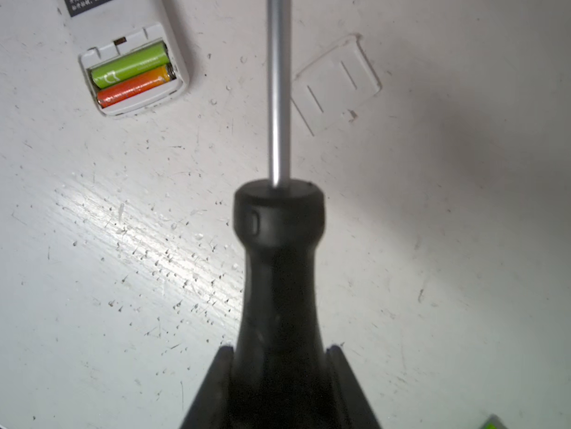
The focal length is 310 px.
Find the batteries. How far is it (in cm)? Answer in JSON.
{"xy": [131, 73], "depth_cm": 17.1}
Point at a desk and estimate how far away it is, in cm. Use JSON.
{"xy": [29, 246], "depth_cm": 19.7}
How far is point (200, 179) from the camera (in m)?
0.191
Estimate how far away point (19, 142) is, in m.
0.189
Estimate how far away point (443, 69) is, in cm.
18.4
